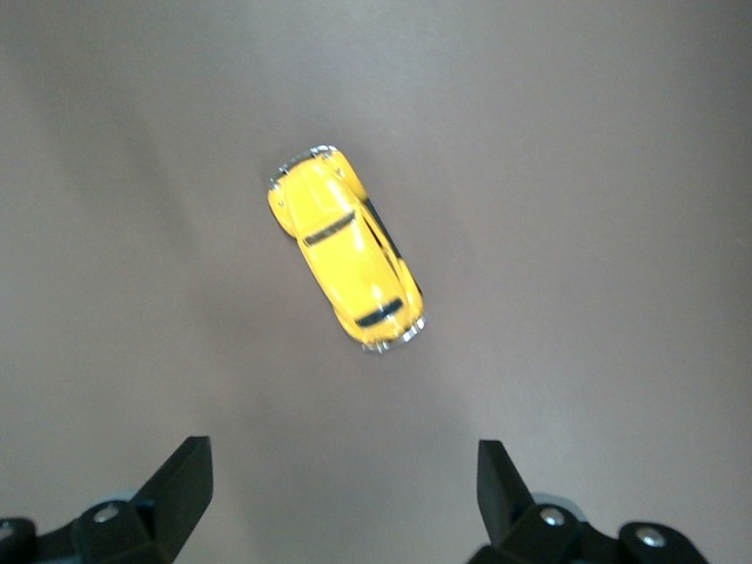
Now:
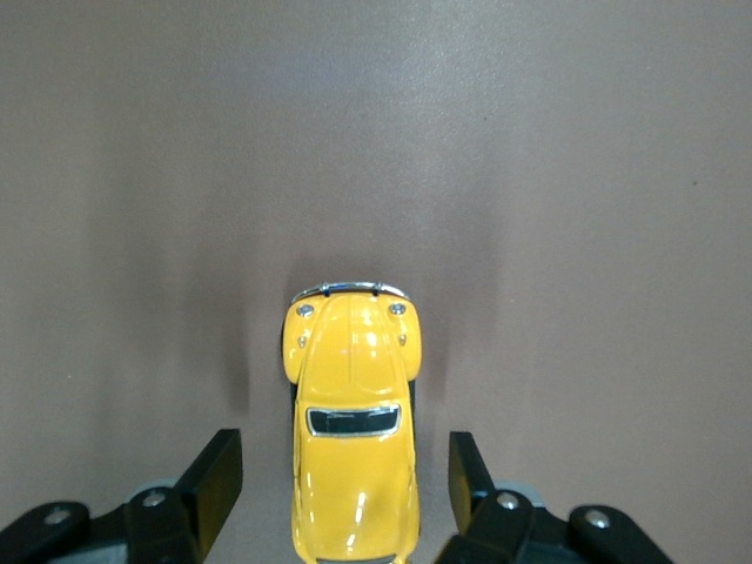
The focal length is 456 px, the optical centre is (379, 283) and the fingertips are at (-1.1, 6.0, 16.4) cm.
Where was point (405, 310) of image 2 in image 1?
[333, 154]
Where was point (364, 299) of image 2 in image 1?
[307, 162]
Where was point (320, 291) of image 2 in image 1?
[280, 173]
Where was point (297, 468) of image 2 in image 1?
[316, 276]
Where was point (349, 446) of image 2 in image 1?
[333, 241]
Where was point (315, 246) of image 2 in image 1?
[266, 149]
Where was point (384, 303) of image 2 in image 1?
[319, 158]
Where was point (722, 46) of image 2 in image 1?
out of view
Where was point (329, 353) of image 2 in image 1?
[299, 201]
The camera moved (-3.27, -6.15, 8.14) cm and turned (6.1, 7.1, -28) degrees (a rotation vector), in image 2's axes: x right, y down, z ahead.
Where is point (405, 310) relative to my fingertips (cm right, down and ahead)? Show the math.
Same point in image 1: (333, 154)
Lens distortion: small
Corrected for the turn = (333, 154) rotated by (-6.1, -7.1, 28) degrees = (333, 182)
Disparity in y = 182 − 310 = -128 px
Pixels from centre = 182 − 283 = -101 px
Depth = (focal length × move down − pixels from centre × move ahead) ÷ disparity = (456 × (-6.15) − (-101) × 8.14) ÷ (-128) = (-2804.4 − (-822.14)) ÷ (-128) = -1982.26 ÷ (-128) = 15.5 cm
Right of the camera = (x − centre x) × depth ÷ focal length = (405 − 379) × 15.5 ÷ 456 = 0.9 cm
Down from the camera = (y − centre y) × depth ÷ focal length = (310 − 283) × 15.5 ÷ 456 = 0.9 cm
Offset = (right, down, depth) − fingertips = (0.9, 0.9, 15.5) − (-1.1, 6.0, 16.4) = (2.0, -5.1, -0.9) cm
Would closing now pinch that exact spot? no
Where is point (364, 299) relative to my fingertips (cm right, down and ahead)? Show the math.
Same point in image 1: (307, 162)
Lens distortion: small
Corrected for the turn = (307, 162) rotated by (-6.1, -7.1, 28) degrees = (307, 176)
Disparity in y = 176 − 299 = -123 px
Pixels from centre = 176 − 283 = -107 px
Depth = (focal length × move down − pixels from centre × move ahead) ÷ disparity = (456 × (-6.15) − (-107) × 8.14) ÷ (-123) = (-2804.4 − (-870.98)) ÷ (-123) = -1933.42 ÷ (-123) = 15.7 cm
Right of the camera = (x − centre x) × depth ÷ focal length = (364 − 379) × 15.7 ÷ 456 = -0.5 cm
Down from the camera = (y − centre y) × depth ÷ focal length = (299 − 283) × 15.7 ÷ 456 = 0.6 cm
Offset = (right, down, depth) − fingertips = (-0.5, 0.6, 15.7) − (-1.1, 6.0, 16.4) = (0.6, -5.4, -0.7) cm
Would closing now pinch that exact spot? no
